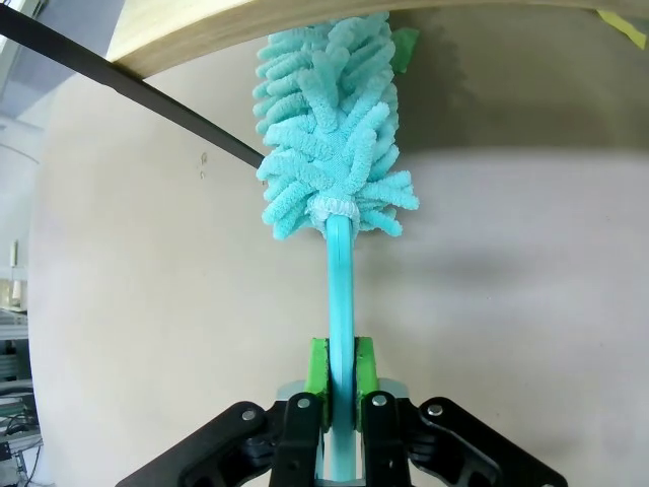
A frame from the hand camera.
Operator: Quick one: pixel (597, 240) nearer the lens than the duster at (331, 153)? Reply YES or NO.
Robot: NO
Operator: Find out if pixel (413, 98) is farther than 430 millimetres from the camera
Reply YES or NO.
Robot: NO
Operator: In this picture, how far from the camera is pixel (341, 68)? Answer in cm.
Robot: approx. 13.7 centimetres
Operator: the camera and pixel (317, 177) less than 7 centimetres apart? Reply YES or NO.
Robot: NO
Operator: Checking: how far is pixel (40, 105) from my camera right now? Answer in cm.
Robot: approx. 199.1 centimetres
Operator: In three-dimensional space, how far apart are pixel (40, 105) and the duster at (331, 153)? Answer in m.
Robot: approx. 3.013 metres
